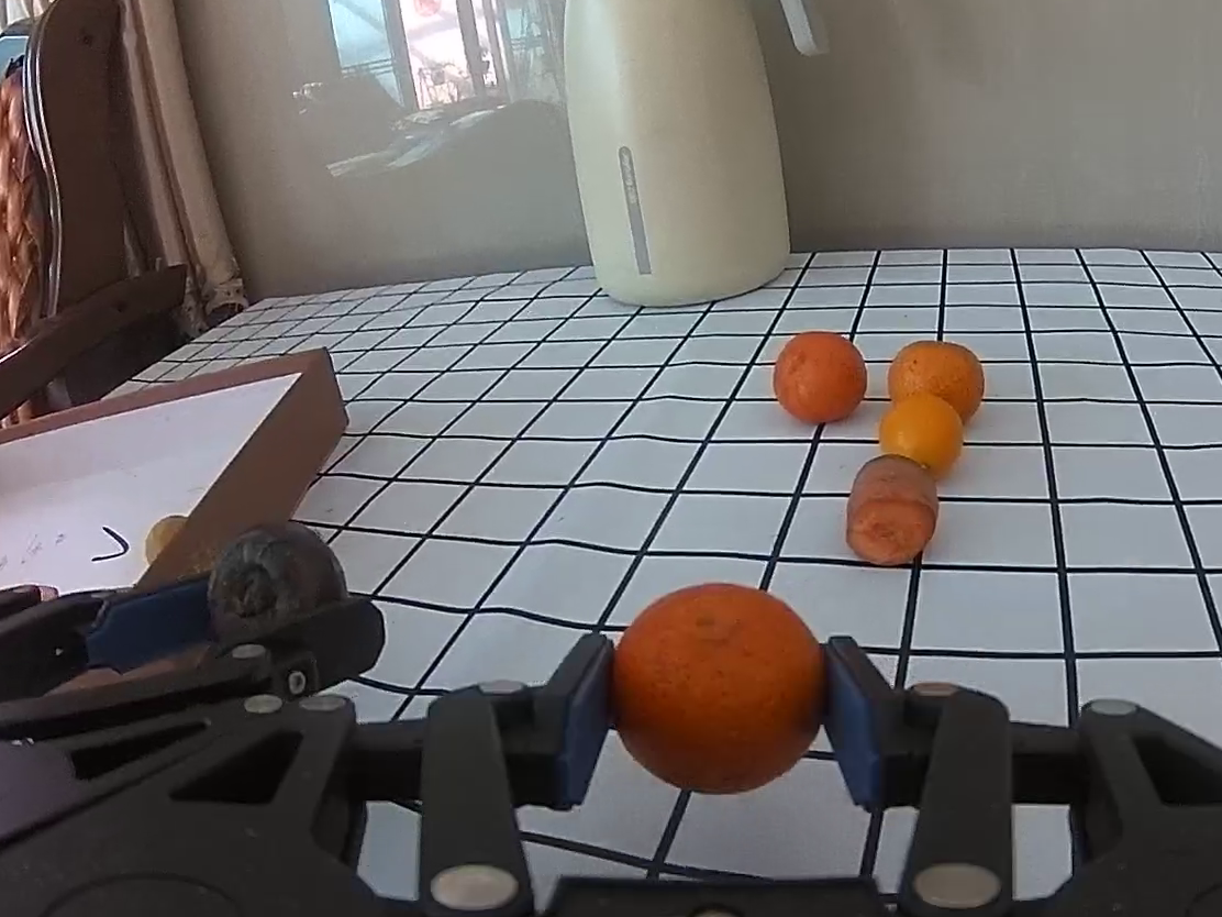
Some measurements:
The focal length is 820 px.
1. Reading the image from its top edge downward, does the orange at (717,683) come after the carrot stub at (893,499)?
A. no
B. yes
B
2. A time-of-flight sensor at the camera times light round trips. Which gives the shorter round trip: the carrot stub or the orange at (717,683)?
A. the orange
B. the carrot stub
A
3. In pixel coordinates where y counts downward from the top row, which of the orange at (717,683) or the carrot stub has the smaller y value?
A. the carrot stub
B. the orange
A
